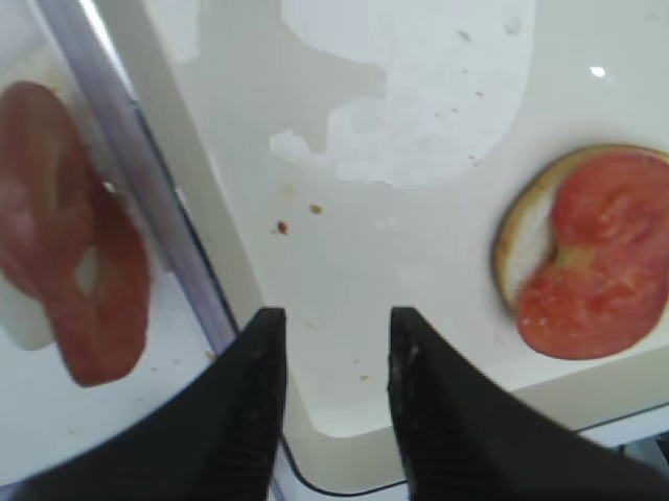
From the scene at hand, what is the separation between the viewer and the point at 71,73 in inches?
6.52

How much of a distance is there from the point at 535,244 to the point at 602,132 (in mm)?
51

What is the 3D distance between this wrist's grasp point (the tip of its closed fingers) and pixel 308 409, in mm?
139

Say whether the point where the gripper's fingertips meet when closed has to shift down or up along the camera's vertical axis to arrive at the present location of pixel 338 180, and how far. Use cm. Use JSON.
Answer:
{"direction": "up", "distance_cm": 4.6}

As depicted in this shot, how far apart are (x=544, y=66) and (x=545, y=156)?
0.04 meters

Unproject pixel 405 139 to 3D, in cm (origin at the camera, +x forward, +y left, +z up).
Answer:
(19.1, -2.6, 3.2)

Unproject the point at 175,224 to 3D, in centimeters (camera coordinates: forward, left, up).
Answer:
(19.0, 5.9, 0.0)

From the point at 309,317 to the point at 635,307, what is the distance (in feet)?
0.44

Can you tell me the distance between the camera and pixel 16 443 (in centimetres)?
23.2

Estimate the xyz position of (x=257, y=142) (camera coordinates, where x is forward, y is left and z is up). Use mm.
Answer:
(184, 28, 30)

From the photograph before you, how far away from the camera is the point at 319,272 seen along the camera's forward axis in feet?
0.70

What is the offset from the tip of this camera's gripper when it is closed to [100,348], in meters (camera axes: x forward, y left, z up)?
(0.030, 0.070, -0.008)

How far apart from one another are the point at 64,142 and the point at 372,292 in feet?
0.42

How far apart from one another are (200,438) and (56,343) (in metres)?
0.10

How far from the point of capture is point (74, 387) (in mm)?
222

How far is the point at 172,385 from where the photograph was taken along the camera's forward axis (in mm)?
230

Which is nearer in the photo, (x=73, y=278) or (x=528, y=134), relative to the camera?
(x=73, y=278)

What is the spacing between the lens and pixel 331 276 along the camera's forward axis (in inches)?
8.42

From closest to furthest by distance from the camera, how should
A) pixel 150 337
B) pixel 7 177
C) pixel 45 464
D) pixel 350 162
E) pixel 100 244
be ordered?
pixel 7 177 → pixel 100 244 → pixel 350 162 → pixel 150 337 → pixel 45 464

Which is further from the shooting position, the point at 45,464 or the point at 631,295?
the point at 45,464

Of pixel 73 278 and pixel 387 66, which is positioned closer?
pixel 73 278

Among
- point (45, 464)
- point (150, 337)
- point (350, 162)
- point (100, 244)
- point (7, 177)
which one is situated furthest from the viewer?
point (45, 464)

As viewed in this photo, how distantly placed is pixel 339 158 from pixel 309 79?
31 millimetres

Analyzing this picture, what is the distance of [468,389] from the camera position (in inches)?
3.16

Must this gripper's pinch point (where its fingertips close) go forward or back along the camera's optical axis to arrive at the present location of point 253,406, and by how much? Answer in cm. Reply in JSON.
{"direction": "back", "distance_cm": 4.1}

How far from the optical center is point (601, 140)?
203mm

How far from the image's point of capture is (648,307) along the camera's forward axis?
0.687 feet
